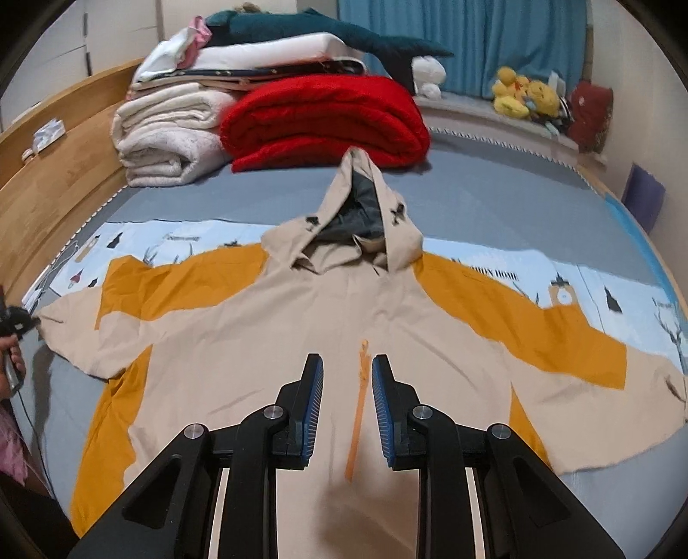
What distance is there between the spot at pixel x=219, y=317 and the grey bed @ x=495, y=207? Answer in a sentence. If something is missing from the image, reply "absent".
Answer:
As the crow flies, the spot at pixel x=219, y=317 to the grey bed @ x=495, y=207 is 0.602 m.
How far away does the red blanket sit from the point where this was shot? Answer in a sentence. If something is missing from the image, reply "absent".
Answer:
The z-distance from the camera to the red blanket is 0.555 m.
